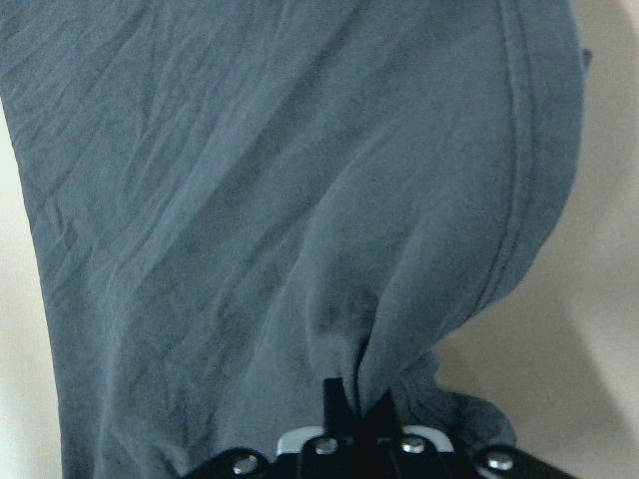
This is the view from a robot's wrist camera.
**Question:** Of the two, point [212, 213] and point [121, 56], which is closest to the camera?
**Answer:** Point [212, 213]

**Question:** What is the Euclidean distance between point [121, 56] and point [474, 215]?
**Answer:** 245 millimeters

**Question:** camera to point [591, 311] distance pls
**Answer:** 173 millimeters

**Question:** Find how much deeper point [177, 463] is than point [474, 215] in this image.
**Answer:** 91 millimeters

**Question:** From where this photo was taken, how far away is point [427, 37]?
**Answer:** 191 millimeters

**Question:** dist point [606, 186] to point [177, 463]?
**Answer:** 248 millimeters

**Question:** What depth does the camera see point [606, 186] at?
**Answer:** 169 millimeters

